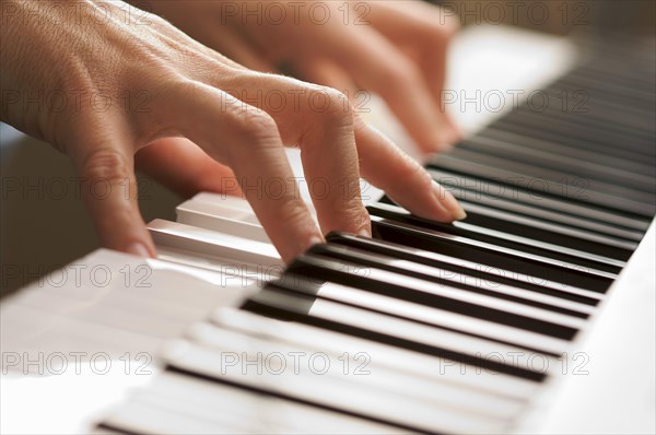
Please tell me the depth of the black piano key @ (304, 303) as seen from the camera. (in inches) About 14.9 in
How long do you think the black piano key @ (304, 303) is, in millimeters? About 86 mm
